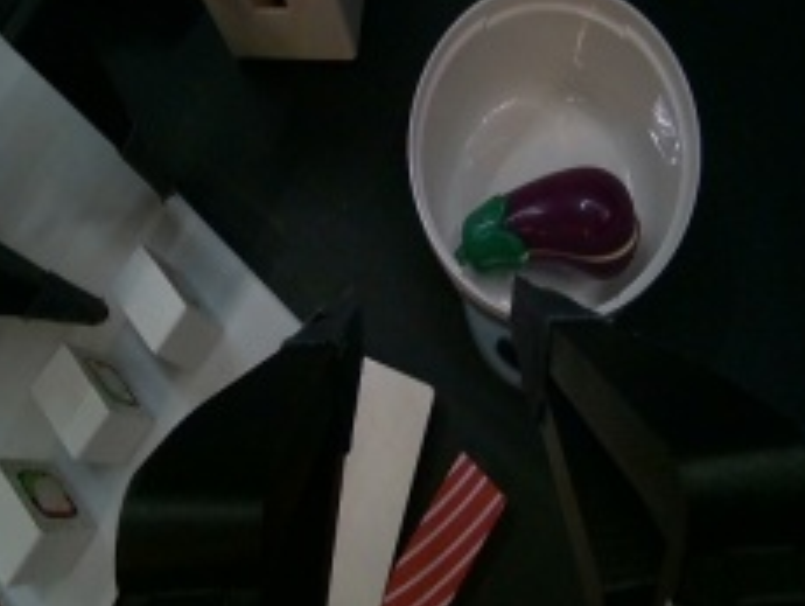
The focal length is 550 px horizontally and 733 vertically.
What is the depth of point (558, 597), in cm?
22.1
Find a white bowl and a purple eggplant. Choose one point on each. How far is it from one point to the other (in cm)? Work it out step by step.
White bowl: at (544, 75), depth ≈ 26.2 cm
Purple eggplant: at (586, 218), depth ≈ 22.7 cm
Difference across the image ≈ 5.3 cm
Depth difference = 26.2 − 22.7 = 3.5 cm
Straight-line distance = √(difference across the image² + depth difference²) = √(5.3² + 3.5²) = 6.4 cm
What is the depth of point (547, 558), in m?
0.225
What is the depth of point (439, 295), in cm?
26.0
